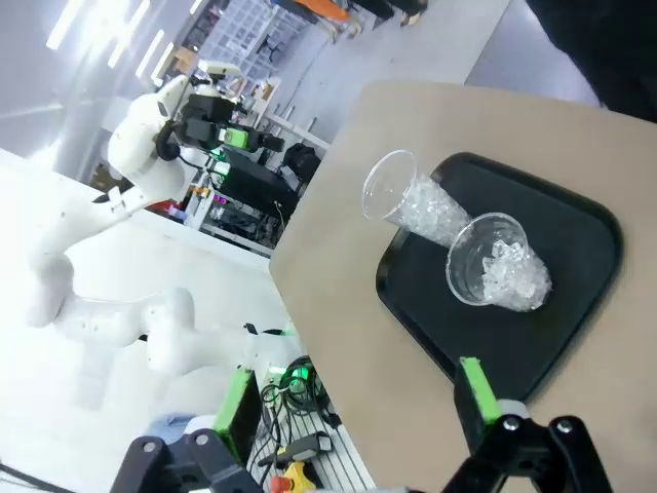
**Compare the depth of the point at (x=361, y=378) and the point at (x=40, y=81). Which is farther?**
The point at (x=40, y=81).

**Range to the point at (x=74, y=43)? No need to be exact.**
About 2.43 meters.

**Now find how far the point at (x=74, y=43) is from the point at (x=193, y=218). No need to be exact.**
About 2.18 meters.

